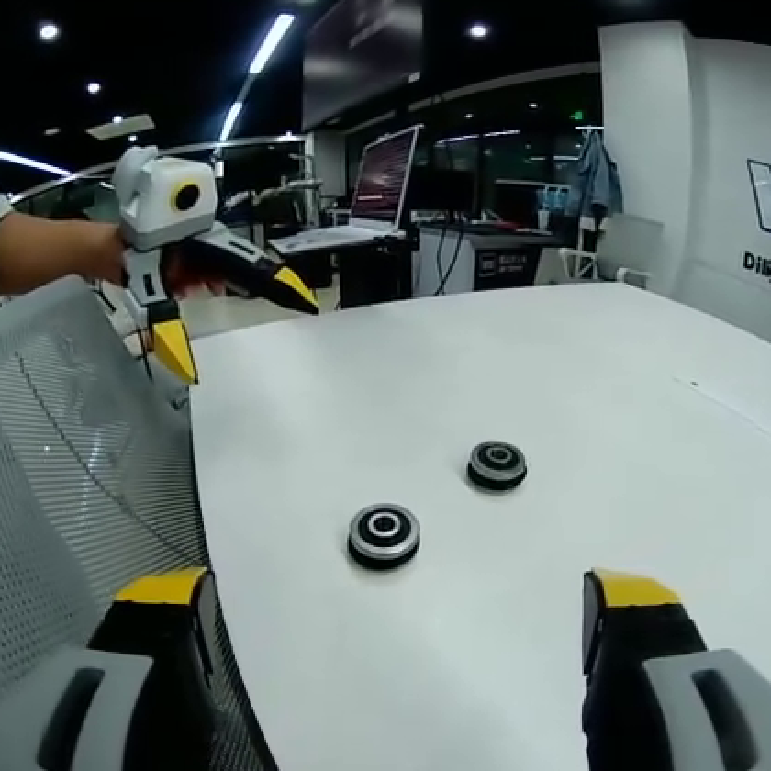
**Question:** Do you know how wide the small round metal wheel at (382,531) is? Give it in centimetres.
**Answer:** 4.1

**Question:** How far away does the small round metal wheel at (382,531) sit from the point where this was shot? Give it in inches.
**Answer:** 8.6

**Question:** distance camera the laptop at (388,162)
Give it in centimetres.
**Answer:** 79.1

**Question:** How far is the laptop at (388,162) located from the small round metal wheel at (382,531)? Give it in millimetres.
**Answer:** 843

